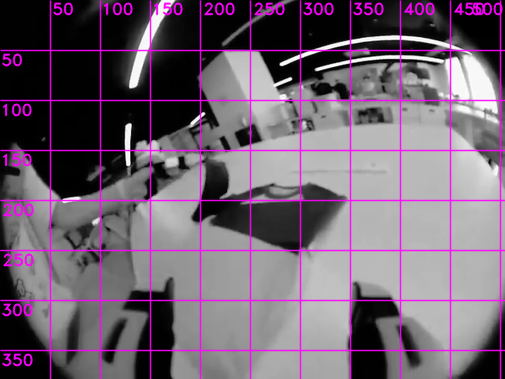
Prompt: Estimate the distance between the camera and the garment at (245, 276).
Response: about 0.25 meters

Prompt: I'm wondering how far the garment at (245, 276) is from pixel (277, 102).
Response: about 3.49 meters

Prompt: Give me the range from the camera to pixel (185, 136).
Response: about 5.58 meters

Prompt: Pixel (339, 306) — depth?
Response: about 0.15 meters

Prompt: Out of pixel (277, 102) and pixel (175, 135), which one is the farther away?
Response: pixel (175, 135)

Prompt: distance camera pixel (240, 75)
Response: about 2.25 meters

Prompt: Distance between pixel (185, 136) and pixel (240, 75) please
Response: about 4.20 meters

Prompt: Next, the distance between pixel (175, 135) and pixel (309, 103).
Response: about 5.24 meters

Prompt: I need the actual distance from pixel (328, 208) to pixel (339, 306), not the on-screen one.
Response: about 0.19 meters

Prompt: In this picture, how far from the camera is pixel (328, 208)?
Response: about 0.30 meters

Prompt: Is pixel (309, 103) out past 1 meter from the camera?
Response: yes

